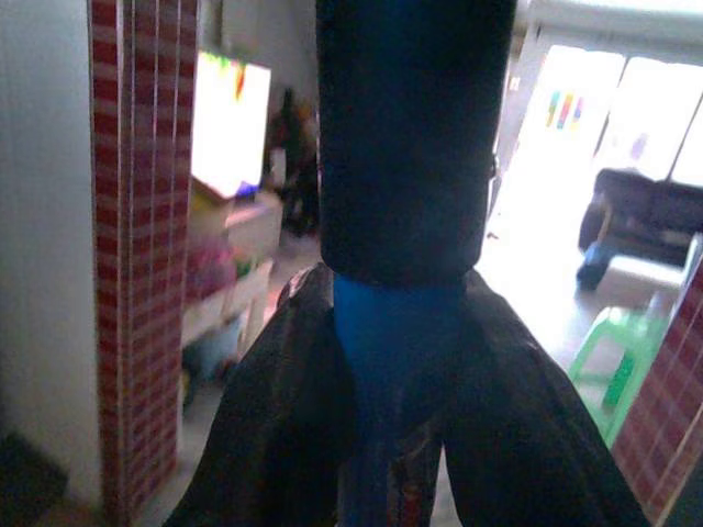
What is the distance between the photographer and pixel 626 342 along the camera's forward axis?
1.326 meters

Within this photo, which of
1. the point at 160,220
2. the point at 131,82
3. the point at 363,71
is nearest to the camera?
the point at 363,71

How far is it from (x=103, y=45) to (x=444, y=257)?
0.752 meters

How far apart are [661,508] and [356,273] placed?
31.30 inches

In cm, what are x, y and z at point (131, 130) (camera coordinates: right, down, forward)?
(-33.8, -19.8, 67.4)

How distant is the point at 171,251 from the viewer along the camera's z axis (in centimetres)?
84.1

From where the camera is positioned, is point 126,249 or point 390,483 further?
point 126,249

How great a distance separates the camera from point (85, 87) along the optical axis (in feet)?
2.214

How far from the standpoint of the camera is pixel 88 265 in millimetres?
770

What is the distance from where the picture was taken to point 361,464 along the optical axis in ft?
0.243

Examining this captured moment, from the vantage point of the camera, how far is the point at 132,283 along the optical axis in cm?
75.9

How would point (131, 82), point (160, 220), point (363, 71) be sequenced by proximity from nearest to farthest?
point (363, 71), point (131, 82), point (160, 220)

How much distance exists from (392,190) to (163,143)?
0.786 metres

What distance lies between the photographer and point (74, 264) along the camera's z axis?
30.78 inches

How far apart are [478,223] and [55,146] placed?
854 millimetres

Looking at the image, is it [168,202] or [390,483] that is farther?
[168,202]

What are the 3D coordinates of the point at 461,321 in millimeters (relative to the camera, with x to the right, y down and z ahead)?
(17, 9, 69)

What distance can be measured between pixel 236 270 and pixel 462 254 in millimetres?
1214

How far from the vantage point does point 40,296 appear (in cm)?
83.7

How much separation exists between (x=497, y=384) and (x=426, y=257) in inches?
0.83

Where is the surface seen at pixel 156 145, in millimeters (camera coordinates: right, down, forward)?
(-326, -190, 735)

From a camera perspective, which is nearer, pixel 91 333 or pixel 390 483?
pixel 390 483

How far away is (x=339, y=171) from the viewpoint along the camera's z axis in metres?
0.062
